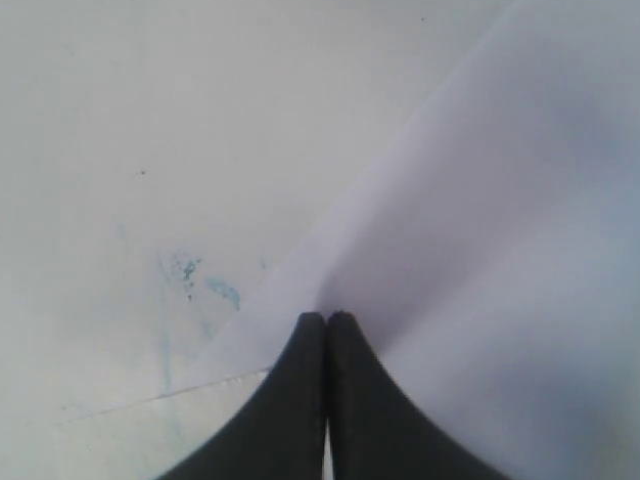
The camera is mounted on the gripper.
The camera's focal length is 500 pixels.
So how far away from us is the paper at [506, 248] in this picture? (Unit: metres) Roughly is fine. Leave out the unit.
0.13

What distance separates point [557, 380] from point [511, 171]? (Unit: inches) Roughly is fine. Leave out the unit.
2

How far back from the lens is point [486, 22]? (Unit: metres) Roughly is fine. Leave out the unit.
0.12

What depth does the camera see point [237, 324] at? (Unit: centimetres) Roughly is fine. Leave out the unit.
12

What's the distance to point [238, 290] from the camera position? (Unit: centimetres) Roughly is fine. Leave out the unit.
12

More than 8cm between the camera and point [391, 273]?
yes

